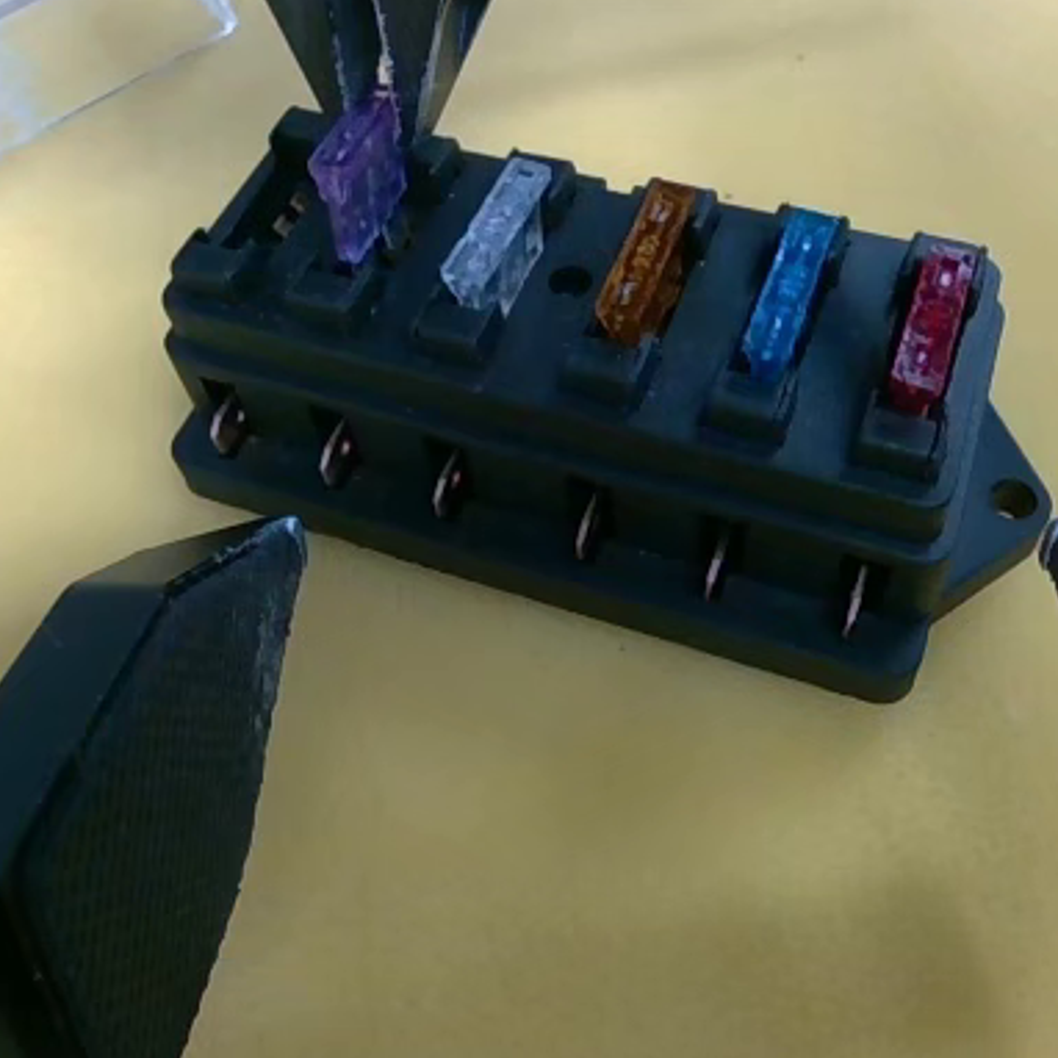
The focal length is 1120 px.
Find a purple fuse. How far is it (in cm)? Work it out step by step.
Position in the image: (361, 167)
Edge pixels: (349, 110), (368, 250)
Size in pixels = √((368 - 349)² + (250 - 110)²) = 141 px
Actual size ≈ 1.6 cm
Depth = focal length · actual size / size in pixels = 1120 · 1.6 / 141 = 12.7 cm
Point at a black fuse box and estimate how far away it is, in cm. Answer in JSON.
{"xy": [790, 527], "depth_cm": 11.7}
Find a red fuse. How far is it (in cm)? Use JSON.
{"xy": [945, 275], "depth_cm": 12.2}
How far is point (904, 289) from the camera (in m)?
0.125
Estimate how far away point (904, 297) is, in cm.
12.4
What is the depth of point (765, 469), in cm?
11.5
